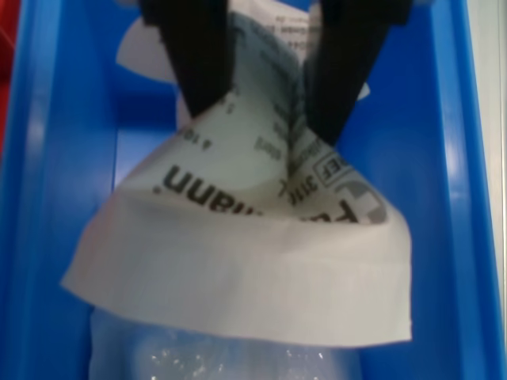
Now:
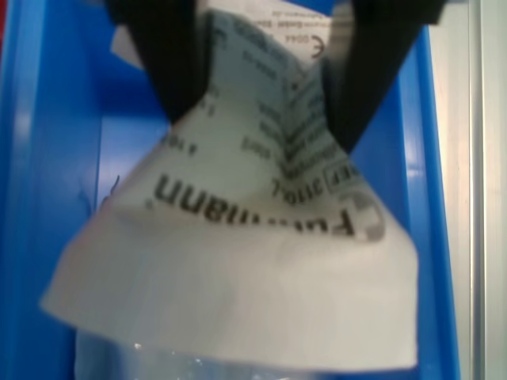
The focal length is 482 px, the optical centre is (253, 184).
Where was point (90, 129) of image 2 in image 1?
[105, 141]
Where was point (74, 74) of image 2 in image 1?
[88, 85]
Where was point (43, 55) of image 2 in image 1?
[57, 64]
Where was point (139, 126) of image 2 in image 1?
[154, 138]
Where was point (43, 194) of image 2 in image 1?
[55, 210]
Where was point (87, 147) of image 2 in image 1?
[101, 160]
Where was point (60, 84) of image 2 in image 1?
[75, 95]
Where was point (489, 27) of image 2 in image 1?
out of view
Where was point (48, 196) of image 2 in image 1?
[61, 212]
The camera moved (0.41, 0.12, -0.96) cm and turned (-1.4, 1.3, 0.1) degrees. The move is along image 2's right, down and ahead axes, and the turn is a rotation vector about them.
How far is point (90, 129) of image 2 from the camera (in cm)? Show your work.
In image 1: (105, 141)
Lens distortion: small
With the camera's turn undone = (105, 141) rotated by (1.4, -1.3, -0.1) degrees = (92, 129)
Parallax in x = 92 − 90 = 2 px, too small to triangulate
Depth ≈ 25.4 cm
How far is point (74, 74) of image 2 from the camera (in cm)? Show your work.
In image 1: (88, 85)
Lens distortion: small
With the camera's turn undone = (88, 85) rotated by (1.4, -1.3, -0.1) degrees = (75, 72)
Parallax in y = 72 − 74 = -2 px, too small to triangulate
Depth ≈ 21.5 cm
